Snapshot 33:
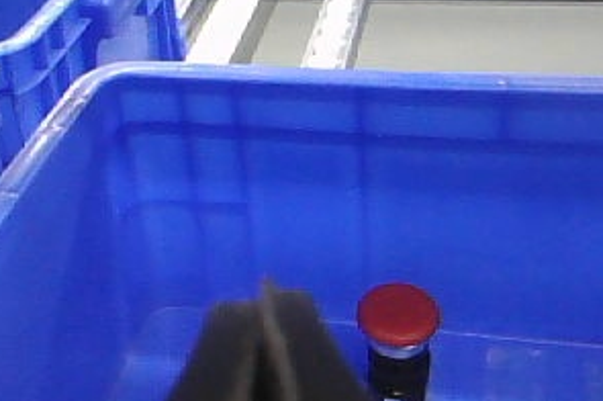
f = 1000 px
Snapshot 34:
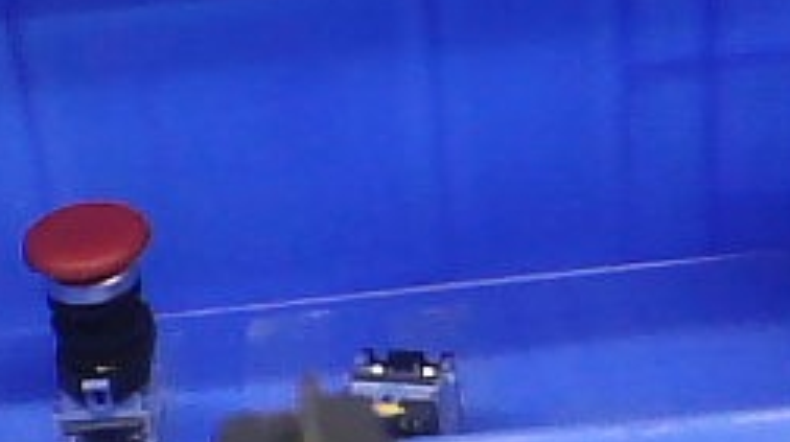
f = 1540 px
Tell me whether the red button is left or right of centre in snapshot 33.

Right.

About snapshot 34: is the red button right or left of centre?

Left.

